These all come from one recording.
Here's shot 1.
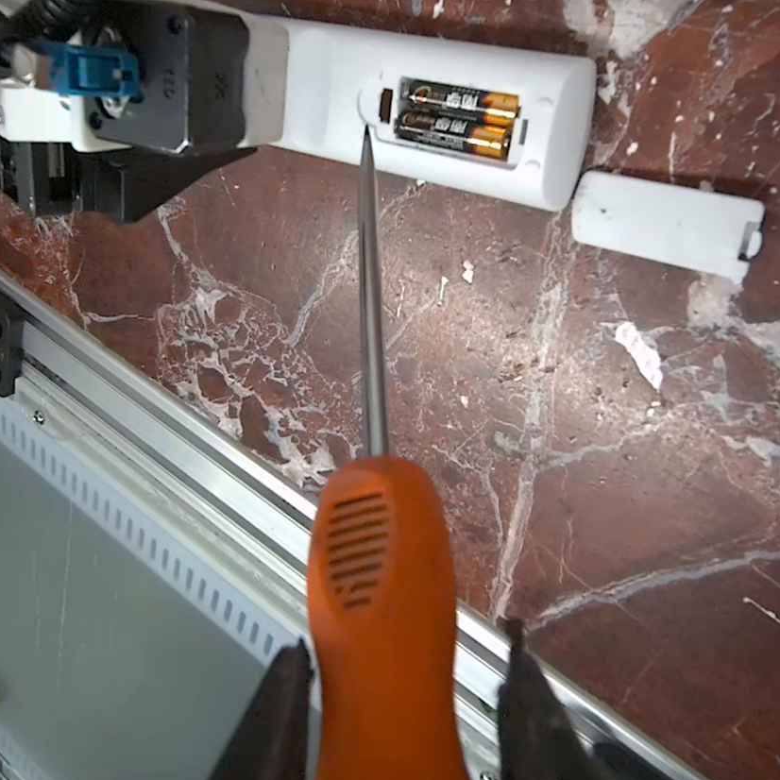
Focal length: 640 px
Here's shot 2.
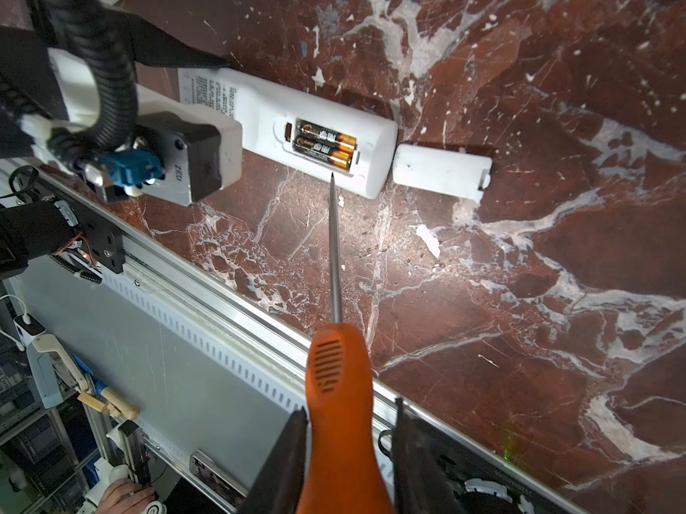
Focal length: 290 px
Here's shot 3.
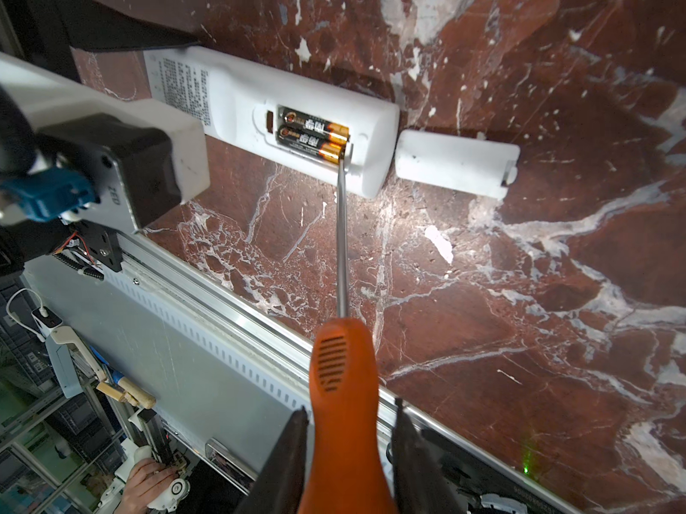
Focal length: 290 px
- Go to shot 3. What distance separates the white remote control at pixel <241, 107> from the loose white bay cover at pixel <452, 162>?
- 12.8 cm
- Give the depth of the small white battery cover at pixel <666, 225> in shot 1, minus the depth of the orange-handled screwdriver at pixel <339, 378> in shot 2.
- 13.3 cm
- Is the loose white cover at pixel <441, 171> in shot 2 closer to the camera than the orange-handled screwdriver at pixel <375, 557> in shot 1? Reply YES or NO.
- NO
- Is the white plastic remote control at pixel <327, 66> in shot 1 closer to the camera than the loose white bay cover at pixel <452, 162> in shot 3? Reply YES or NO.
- NO
